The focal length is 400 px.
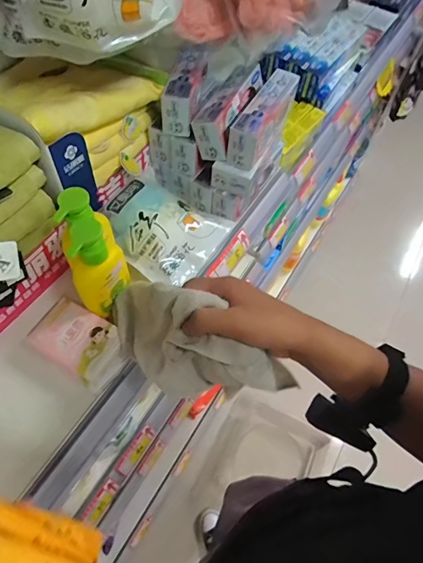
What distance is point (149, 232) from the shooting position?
51.1 centimetres

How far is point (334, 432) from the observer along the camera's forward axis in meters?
0.411

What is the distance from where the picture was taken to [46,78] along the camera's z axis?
517 mm

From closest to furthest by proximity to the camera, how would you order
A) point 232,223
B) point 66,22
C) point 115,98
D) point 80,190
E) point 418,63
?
point 66,22
point 80,190
point 115,98
point 232,223
point 418,63

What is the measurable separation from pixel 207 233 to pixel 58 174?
0.200 m

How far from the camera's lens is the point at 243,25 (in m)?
0.429

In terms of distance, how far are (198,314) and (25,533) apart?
20.9cm

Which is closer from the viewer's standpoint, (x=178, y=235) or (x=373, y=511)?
(x=373, y=511)

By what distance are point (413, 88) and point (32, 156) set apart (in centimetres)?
177.2

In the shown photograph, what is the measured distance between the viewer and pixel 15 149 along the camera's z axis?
0.394 meters

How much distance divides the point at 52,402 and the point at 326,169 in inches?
51.18

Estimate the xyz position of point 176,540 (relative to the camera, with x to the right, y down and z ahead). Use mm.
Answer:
(-114, 843, 1291)

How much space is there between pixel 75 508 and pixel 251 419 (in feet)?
2.835

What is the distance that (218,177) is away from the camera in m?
0.549

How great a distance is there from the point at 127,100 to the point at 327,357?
1.266ft

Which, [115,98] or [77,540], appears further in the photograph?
[115,98]

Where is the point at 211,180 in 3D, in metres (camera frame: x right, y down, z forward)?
(0.000, -0.143, 0.565)

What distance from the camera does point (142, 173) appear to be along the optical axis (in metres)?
0.588

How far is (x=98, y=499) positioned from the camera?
647 millimetres

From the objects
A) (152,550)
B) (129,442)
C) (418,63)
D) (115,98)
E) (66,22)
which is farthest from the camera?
(418,63)

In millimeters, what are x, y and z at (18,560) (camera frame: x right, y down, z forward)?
(-131, 189, 268)

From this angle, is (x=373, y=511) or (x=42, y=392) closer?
(x=373, y=511)

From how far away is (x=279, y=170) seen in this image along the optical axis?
26.31 inches
